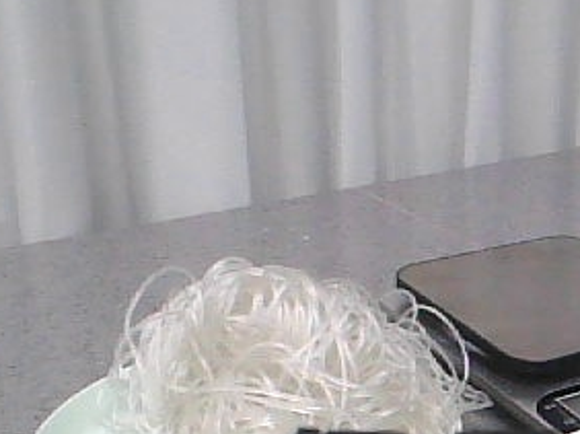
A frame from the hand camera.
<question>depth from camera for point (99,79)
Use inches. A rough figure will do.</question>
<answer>32 in, roughly.</answer>
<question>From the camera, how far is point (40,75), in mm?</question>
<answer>Roughly 746 mm.</answer>
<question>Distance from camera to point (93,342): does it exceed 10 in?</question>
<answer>yes</answer>
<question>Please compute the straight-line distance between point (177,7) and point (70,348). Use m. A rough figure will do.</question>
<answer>Somewhere around 0.31 m.</answer>
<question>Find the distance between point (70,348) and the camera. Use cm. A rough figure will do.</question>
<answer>Point (70,348) sits about 59 cm away.</answer>
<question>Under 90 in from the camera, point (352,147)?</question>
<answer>yes</answer>
